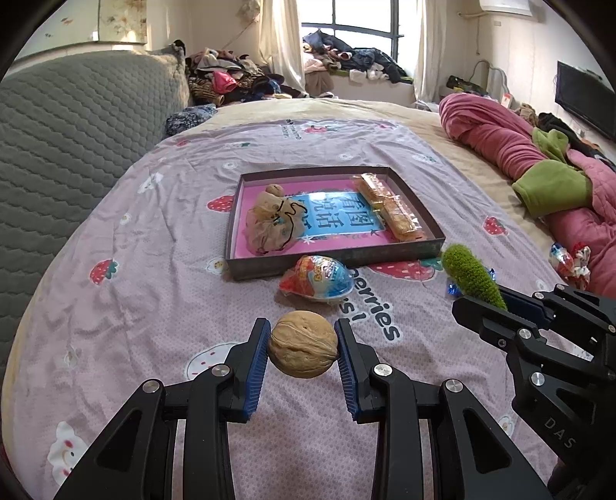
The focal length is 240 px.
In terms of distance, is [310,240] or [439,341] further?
[310,240]

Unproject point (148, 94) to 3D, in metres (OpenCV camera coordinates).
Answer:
(-0.729, -0.789, 0.712)

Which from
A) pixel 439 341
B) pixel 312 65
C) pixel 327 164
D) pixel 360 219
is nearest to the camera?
pixel 439 341

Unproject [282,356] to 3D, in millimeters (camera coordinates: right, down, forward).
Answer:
(-10, 40, 97)

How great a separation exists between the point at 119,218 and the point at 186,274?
10.50 inches

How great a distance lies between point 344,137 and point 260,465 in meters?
0.741

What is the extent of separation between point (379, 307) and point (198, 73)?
1.962m

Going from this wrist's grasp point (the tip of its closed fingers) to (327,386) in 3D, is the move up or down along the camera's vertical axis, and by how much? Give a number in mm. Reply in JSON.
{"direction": "down", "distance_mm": 75}

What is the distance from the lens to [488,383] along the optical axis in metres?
0.169

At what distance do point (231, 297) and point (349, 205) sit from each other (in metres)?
0.247

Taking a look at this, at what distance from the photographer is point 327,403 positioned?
0.181 meters

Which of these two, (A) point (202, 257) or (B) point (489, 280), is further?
(A) point (202, 257)

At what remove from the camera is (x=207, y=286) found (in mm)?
280

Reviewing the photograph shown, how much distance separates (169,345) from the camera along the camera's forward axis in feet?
0.702

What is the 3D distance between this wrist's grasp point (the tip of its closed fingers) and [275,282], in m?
0.163

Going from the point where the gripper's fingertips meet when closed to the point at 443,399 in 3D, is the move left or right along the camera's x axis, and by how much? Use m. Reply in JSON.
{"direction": "right", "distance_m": 0.047}

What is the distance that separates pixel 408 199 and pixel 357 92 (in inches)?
103.06

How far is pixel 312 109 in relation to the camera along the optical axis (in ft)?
3.380

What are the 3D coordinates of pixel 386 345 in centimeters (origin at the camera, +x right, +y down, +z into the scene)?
(8.3, 8.2, 21.9)

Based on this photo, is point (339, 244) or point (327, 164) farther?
point (327, 164)

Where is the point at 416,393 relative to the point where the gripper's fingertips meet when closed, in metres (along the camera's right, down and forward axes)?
(0.040, 0.011, -0.063)

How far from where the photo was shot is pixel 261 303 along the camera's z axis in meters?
0.265

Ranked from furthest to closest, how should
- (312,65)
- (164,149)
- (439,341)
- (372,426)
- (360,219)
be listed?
(312,65) → (164,149) → (360,219) → (439,341) → (372,426)

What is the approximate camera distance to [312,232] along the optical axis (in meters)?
0.346

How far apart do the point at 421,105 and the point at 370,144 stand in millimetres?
2405

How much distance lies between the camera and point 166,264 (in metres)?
0.300

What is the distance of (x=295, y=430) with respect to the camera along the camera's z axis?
0.535 ft
